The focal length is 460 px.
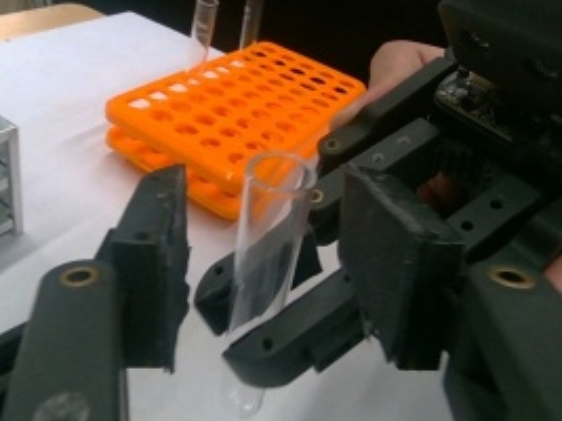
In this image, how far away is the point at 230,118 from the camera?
33.3 cm

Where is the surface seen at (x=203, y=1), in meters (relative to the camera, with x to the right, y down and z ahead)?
(-0.057, -0.152, 0.322)

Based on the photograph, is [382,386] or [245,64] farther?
[245,64]

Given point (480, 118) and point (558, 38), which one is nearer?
point (558, 38)

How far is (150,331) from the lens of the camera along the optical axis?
0.254 ft

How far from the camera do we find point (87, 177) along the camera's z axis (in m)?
0.311

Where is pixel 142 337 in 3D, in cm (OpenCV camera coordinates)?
(-2.4, 2.2, 7.7)

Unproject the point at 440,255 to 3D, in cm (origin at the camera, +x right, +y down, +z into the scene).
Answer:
(2.4, 0.7, 7.5)

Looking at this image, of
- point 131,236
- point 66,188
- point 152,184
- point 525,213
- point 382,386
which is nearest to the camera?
point 131,236

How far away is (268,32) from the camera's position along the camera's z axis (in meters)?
1.182

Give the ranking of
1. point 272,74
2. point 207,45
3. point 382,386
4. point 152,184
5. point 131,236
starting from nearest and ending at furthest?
point 131,236, point 152,184, point 382,386, point 207,45, point 272,74

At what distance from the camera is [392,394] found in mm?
256

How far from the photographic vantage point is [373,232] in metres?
0.089

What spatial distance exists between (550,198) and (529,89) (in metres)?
0.030

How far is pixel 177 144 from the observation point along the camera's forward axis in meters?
0.291

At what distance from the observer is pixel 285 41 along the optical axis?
3.849 ft

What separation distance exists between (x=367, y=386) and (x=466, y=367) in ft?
0.642

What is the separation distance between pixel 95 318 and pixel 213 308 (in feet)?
0.228

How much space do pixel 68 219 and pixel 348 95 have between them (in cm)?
27.2

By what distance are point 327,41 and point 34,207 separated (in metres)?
0.975

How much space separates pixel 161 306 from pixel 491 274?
0.052m

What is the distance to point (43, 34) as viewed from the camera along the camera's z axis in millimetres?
467

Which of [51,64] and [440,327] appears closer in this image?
[440,327]
